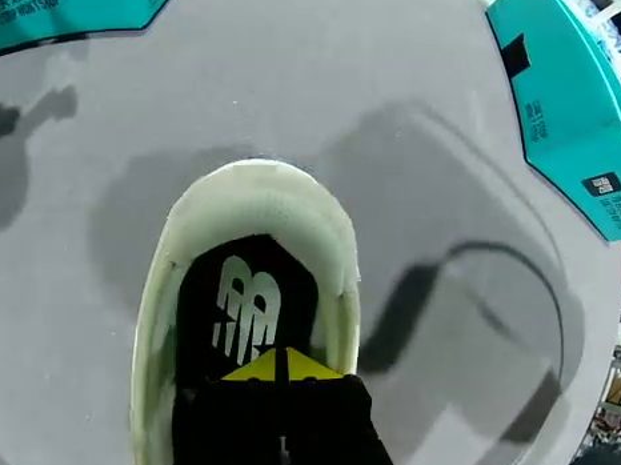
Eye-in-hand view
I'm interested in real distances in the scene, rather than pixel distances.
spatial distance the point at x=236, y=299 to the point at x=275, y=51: 7.3 inches
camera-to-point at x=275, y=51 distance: 7.4 inches
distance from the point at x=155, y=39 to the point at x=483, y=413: 17.8 inches
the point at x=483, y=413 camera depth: 7.8 inches
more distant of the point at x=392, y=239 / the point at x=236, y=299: the point at x=392, y=239
